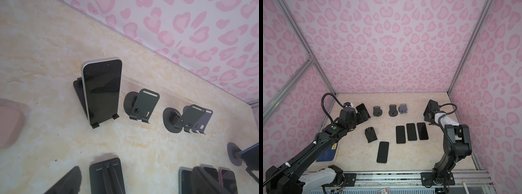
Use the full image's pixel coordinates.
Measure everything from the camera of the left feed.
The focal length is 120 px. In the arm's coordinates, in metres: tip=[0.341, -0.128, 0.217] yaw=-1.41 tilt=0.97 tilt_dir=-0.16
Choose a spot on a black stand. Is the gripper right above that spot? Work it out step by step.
Black stand: at (77, 91)
Going straight down, the gripper lands at: (97, 168)
Offset right in the picture ≈ -0.066 m
Offset up in the picture ≈ 0.165 m
Picture right, in the arm's axes = (cos(yaw), sin(yaw)) = (cos(-1.41), sin(-1.41)) = (0.160, -0.987)
Picture up, in the arm's axes = (-sin(yaw), cos(yaw)) = (0.987, 0.160)
Move = offset right · picture right + offset up · picture up = -0.066 · (0.160, -0.987) + 0.165 · (0.987, 0.160) = (0.152, 0.092) m
New position = tip + move = (0.341, -0.128) + (0.152, 0.092) = (0.493, -0.036) m
Length of the move = √(0.152² + 0.092²) = 0.178 m
Lined up (within 0.02 m)? 0.178 ≥ 0.02, so no
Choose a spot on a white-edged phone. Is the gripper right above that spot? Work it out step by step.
White-edged phone: at (102, 89)
Going straight down, the gripper lands at: (97, 168)
Offset right in the picture ≈ -0.020 m (as if seen from straight overhead; perspective puts the point's pixel right of the landing spot)
Offset up in the picture ≈ 0.127 m
Picture right, in the arm's axes = (cos(yaw), sin(yaw)) = (cos(-1.41), sin(-1.41)) = (0.160, -0.987)
Picture up, in the arm's axes = (-sin(yaw), cos(yaw)) = (0.987, 0.160)
Move = offset right · picture right + offset up · picture up = -0.020 · (0.160, -0.987) + 0.127 · (0.987, 0.160) = (0.122, 0.040) m
New position = tip + move = (0.341, -0.128) + (0.122, 0.040) = (0.463, -0.088) m
Length of the move = √(0.122² + 0.040²) = 0.128 m
Lined up (within 0.02 m)? 0.128 ≥ 0.02, so no
